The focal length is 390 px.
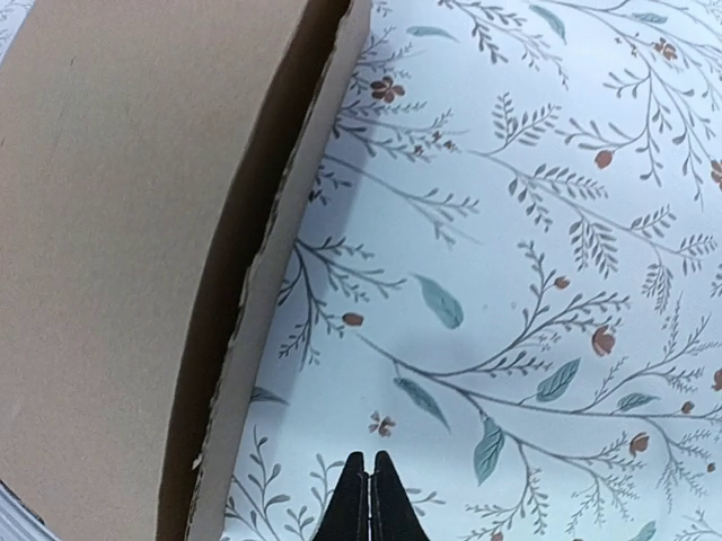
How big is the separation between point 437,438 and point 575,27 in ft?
0.683

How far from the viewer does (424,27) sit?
157mm

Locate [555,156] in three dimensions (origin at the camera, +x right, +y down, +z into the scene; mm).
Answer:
(83, -48, 147)

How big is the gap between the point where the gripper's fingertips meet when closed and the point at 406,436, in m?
0.058

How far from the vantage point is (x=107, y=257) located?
9.8 centimetres

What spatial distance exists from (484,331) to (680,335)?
3.93 inches

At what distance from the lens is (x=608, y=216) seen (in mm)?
142

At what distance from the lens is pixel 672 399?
132 mm

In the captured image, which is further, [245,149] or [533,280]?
[533,280]

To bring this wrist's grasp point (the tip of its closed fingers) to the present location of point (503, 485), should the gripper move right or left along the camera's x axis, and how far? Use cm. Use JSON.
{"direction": "right", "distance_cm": 5.9}

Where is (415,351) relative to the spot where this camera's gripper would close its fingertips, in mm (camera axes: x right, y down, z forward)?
(20, -20, 55)

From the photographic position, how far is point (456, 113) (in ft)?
0.502

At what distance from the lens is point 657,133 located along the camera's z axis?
0.463 feet

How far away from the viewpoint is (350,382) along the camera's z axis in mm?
150

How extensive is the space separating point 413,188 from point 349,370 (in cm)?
7.7

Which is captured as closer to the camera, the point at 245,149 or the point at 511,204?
the point at 245,149

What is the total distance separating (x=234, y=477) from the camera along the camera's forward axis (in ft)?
0.501

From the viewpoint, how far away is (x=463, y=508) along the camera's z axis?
140mm

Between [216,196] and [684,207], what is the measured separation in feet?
0.645

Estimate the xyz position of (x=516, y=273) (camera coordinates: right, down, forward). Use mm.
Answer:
(61, 2, 146)

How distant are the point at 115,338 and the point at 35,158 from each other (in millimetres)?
83

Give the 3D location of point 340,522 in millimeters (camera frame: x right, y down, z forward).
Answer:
(-4, 50, 64)

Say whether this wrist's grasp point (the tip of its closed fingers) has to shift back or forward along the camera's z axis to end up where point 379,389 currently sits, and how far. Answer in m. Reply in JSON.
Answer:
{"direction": "forward", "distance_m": 0.055}

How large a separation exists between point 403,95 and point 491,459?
0.525ft

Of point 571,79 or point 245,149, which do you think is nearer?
point 245,149
